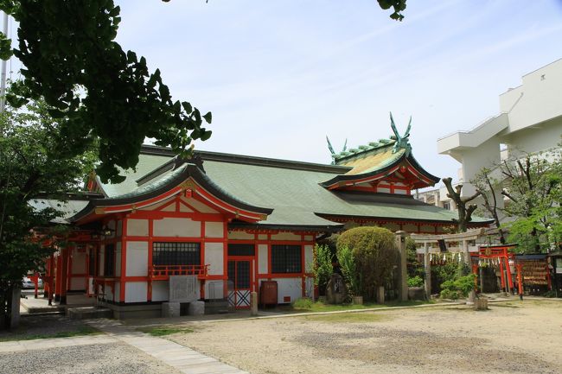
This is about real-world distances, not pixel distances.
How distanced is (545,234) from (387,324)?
14.7m

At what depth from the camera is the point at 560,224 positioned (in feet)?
77.8

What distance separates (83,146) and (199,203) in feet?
43.7

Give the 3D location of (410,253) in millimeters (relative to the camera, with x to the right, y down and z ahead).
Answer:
(5845, 3011, 23078)

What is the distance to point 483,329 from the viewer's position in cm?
1350

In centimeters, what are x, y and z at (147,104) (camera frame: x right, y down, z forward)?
(-140, -87, 533)

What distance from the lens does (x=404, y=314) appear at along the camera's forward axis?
1720 centimetres

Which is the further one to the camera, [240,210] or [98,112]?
[240,210]

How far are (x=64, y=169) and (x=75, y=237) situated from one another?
549 cm

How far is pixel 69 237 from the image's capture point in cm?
1955

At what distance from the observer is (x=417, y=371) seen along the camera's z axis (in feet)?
27.8

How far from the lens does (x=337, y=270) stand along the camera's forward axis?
23.1 meters

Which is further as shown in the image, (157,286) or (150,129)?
(157,286)

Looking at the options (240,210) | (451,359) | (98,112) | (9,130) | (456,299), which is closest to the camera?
(98,112)

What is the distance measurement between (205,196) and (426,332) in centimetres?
886

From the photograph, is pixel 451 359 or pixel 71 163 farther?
pixel 71 163

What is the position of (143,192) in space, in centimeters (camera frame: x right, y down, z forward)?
(-454, 17, 1691)

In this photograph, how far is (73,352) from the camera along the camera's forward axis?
35.3 feet

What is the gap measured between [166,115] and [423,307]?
54.5 ft

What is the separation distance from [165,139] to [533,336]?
10.7 metres

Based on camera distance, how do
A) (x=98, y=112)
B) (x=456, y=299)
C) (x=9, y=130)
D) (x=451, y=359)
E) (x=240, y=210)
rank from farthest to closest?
(x=456, y=299) > (x=240, y=210) > (x=9, y=130) > (x=451, y=359) > (x=98, y=112)

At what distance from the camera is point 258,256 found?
2117 cm

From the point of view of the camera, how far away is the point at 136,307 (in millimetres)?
17250
